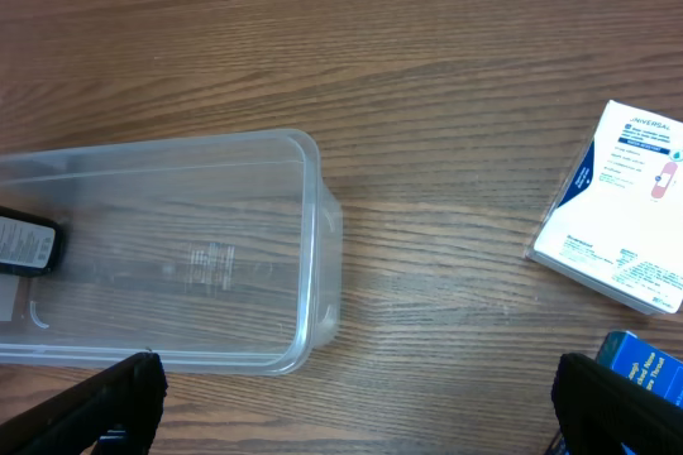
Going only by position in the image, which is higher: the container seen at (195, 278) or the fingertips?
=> the container seen at (195, 278)
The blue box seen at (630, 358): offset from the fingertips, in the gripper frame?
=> right by 15 cm, down by 9 cm, forward by 11 cm
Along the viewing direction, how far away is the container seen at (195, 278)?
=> 34 cm
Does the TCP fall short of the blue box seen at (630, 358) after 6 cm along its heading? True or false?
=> true
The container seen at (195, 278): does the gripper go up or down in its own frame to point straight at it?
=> down
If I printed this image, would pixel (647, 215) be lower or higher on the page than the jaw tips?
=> higher
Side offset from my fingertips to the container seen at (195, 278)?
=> left by 13 cm
